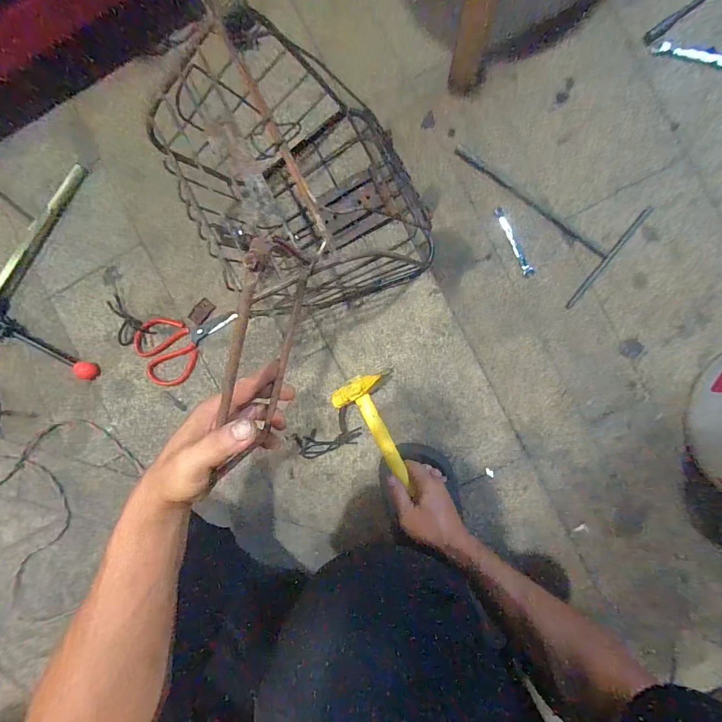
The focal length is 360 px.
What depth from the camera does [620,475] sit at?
1.757ft

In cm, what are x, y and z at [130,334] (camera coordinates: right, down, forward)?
(-37.9, -4.4, 59.5)

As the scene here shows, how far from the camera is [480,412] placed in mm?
561

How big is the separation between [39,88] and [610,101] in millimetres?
877

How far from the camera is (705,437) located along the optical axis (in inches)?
20.10

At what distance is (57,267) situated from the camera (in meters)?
0.611

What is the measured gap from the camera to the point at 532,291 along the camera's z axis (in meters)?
0.544

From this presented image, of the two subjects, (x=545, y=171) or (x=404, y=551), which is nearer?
(x=404, y=551)

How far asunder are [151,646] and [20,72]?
0.821 m

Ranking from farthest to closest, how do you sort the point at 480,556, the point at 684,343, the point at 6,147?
the point at 6,147
the point at 684,343
the point at 480,556

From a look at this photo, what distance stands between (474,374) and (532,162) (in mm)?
324

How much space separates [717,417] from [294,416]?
599 millimetres

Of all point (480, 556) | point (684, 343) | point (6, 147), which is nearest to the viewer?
point (480, 556)

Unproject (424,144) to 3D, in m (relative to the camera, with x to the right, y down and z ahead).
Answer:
(0.097, -0.330, 0.551)

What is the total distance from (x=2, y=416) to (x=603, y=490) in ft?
3.278

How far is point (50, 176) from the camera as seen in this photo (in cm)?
60.9

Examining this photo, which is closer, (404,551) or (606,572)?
(404,551)

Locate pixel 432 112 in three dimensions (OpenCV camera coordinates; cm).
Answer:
(10.8, -37.7, 54.7)

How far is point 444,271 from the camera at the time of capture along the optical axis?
1.816 feet

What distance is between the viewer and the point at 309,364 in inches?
22.96

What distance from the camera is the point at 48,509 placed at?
630 mm

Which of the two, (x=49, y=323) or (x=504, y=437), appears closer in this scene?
(x=504, y=437)

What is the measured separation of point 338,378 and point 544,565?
42.8 centimetres
